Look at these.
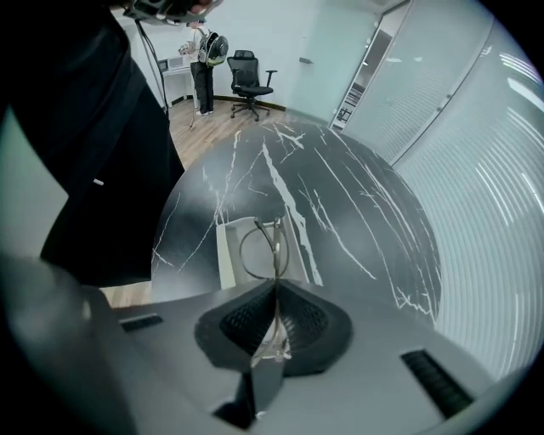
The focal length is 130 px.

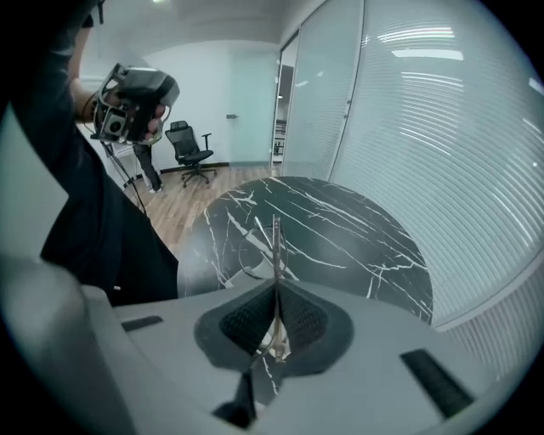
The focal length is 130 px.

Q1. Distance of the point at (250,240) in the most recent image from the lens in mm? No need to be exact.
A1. approx. 323 mm

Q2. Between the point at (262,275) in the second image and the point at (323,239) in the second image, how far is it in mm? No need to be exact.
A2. approx. 198 mm

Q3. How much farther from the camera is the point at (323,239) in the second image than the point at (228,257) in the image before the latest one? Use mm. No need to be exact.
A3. 187 mm

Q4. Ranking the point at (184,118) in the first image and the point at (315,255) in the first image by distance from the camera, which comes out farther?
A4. the point at (184,118) in the first image

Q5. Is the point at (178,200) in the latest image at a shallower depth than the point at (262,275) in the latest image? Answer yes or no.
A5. no

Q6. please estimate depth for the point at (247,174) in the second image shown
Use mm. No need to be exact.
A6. approx. 2188 mm

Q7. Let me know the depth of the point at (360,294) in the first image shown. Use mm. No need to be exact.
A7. approx. 168 mm

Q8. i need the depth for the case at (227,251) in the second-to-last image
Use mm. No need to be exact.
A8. approx. 162 mm

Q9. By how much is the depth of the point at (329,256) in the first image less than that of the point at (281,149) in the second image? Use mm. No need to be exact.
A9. 2590 mm

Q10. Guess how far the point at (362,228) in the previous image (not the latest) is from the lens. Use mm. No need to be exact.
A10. approx. 227 mm

